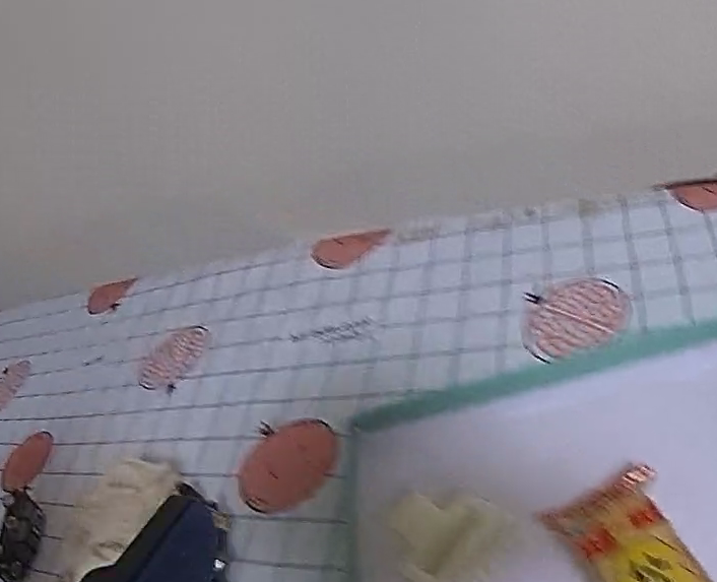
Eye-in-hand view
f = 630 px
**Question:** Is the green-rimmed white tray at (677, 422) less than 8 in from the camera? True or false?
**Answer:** false

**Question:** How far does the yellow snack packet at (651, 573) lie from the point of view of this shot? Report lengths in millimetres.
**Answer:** Around 214 mm.

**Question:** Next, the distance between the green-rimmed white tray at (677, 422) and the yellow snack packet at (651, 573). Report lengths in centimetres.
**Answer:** It comes to 9.7 cm.

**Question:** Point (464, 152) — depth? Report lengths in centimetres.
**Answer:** Depth: 50.8 cm.

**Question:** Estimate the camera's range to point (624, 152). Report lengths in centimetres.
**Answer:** I'd estimate 46.8 cm.

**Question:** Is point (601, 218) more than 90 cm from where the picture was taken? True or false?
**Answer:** false

